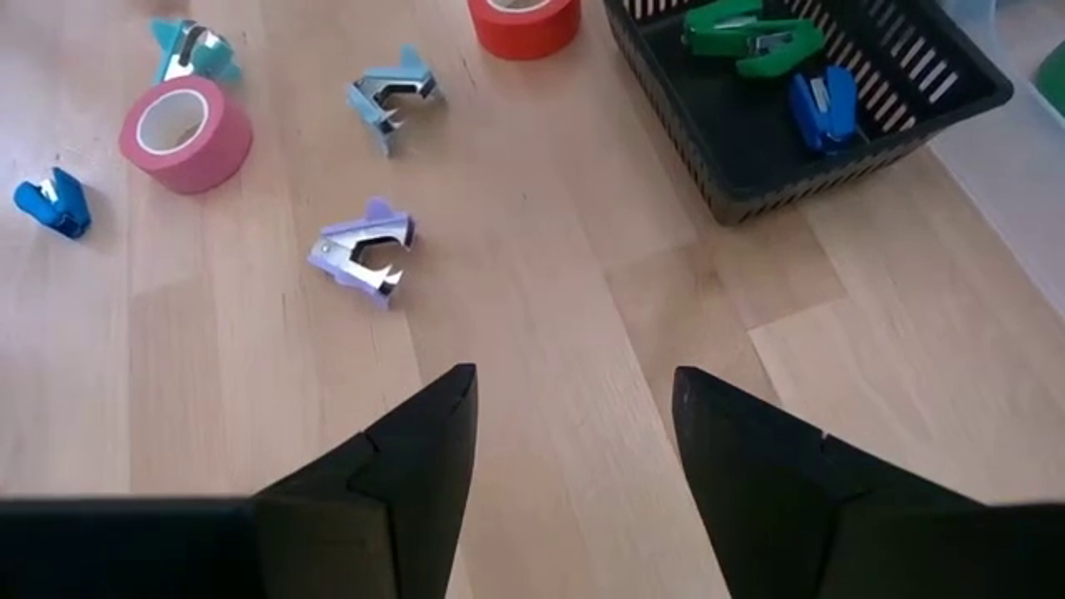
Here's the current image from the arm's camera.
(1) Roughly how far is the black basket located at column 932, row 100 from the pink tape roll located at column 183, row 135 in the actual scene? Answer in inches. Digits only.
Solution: 14.6
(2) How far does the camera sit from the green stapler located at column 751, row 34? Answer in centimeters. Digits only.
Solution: 26.7
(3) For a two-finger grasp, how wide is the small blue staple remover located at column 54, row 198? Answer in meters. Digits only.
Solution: 0.039
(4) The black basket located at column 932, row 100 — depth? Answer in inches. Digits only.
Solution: 8.7
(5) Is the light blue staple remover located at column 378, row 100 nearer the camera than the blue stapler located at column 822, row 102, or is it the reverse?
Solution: blue stapler
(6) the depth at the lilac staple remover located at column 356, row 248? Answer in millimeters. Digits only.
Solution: 257
